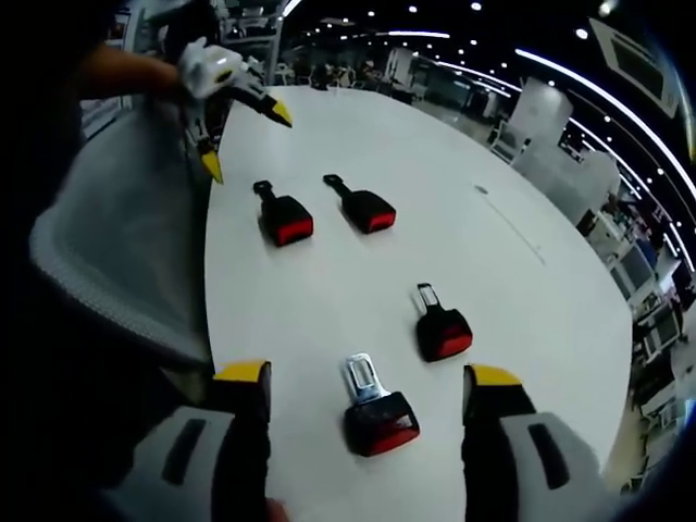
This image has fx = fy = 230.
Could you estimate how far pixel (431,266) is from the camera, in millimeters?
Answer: 294 mm
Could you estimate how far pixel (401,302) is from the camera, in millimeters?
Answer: 249 mm
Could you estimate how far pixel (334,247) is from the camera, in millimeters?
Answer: 282 mm
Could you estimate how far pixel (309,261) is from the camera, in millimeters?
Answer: 261 mm
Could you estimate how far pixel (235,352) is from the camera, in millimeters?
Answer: 177 mm
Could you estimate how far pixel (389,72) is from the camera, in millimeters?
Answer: 3857 mm
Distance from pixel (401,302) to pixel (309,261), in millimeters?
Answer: 114 mm
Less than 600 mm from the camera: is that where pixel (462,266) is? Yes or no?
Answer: yes
